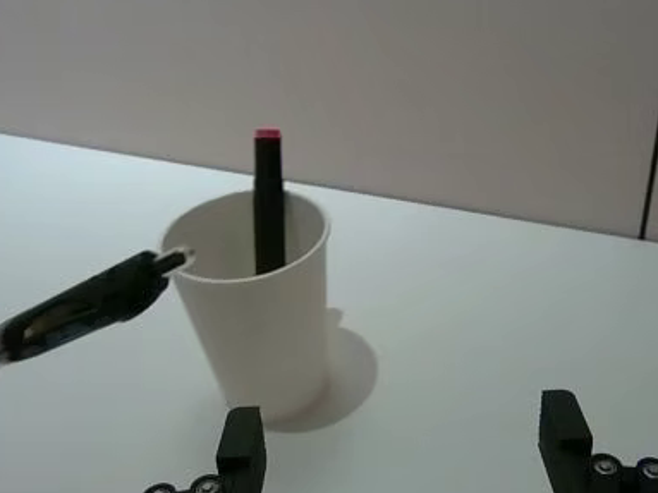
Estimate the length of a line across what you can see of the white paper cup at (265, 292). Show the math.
True span ≈ 12.3 cm
Opposite edges: (231, 195), (305, 406)
Span in pixels = sqrt((305 - 231)^2 + (406 - 195)^2) = 224 px
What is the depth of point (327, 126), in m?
0.562
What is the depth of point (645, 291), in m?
0.440
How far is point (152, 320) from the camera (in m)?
0.460
